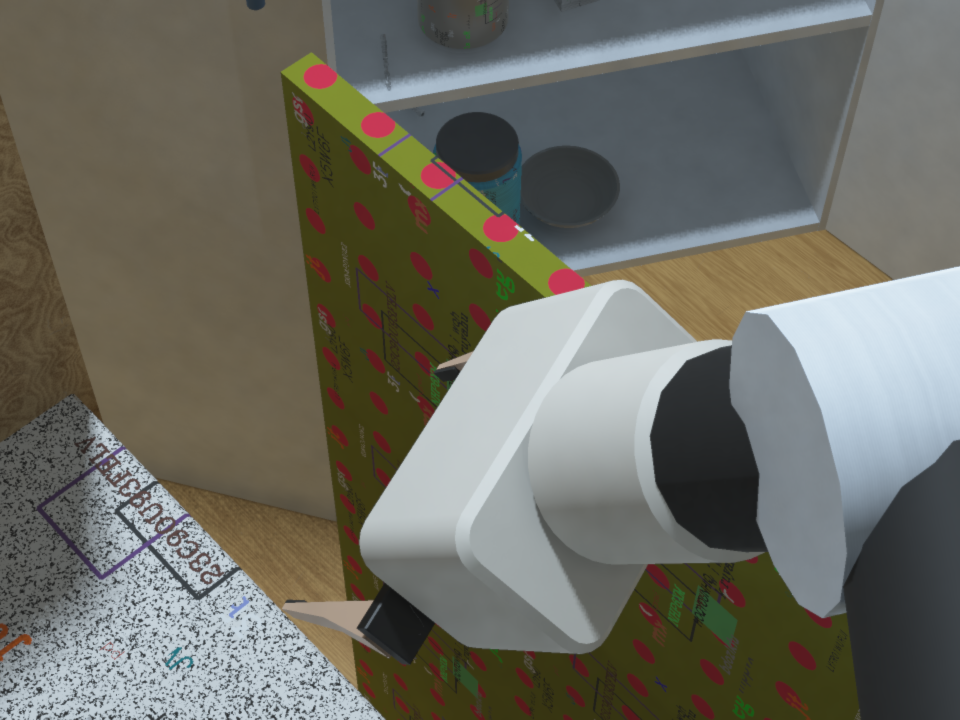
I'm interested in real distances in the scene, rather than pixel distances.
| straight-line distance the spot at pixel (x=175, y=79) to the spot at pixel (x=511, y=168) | 54 cm |
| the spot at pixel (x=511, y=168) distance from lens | 165 cm |
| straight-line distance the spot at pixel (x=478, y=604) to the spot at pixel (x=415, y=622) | 4 cm |
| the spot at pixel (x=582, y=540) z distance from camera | 46 cm |
